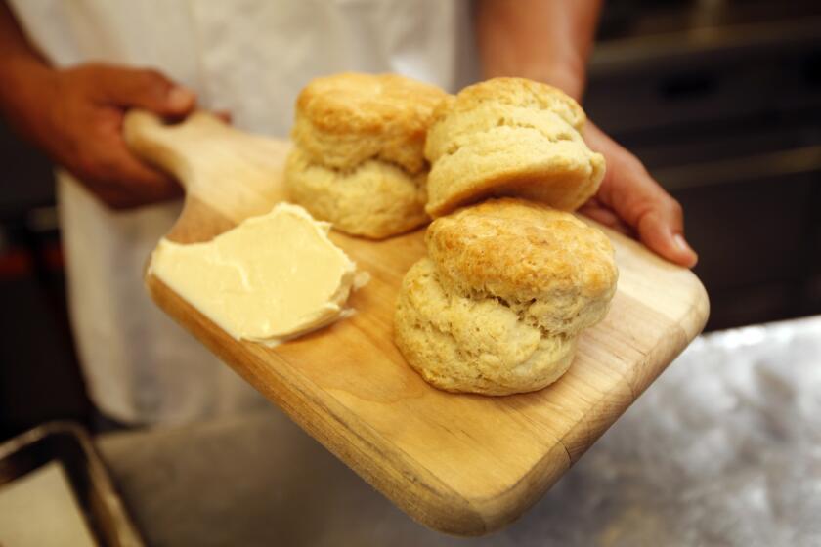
The wooden cutting board at (379,385) is how far from the baked good at (503,296)?

2.1 in

Could you estimate how far the biscuit bottom half at (474,340) is from the camera?

14.2 in

How far into the scene is the point at (254,364), counting from the camera?

15.1 in

Need depth of the biscuit top at (522,253) from the camera.

13.9 in

